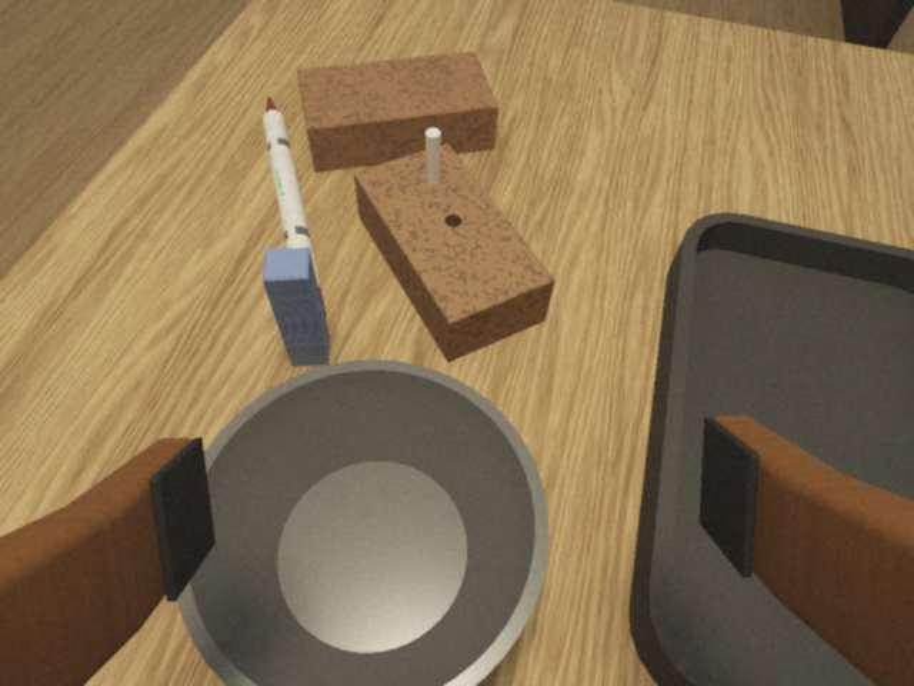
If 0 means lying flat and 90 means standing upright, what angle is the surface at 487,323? approximately 90°
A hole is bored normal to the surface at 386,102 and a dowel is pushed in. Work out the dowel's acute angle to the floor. approximately 90°
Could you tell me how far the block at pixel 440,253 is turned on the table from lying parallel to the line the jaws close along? approximately 64°
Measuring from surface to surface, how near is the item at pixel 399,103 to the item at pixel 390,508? approximately 13.5 centimeters
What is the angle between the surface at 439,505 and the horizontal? approximately 0°
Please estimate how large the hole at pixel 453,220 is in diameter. approximately 0.7 centimeters
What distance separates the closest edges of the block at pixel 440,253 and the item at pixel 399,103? approximately 2.2 centimeters
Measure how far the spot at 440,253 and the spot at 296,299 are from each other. approximately 6.1 centimeters
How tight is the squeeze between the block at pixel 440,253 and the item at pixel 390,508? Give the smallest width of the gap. approximately 3.0 centimeters
